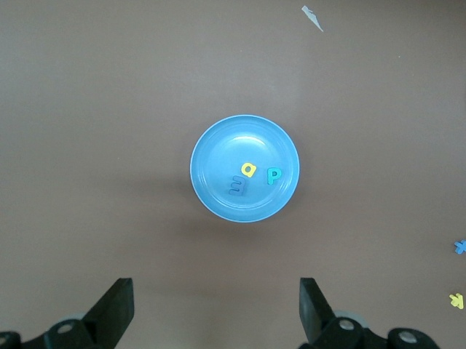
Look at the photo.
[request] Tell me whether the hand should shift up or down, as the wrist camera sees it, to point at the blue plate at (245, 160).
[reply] up
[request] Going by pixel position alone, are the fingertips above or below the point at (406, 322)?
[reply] above
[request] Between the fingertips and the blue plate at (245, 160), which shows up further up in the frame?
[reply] the blue plate at (245, 160)
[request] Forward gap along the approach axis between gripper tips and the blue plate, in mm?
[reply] 366mm
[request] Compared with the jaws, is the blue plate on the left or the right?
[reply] right
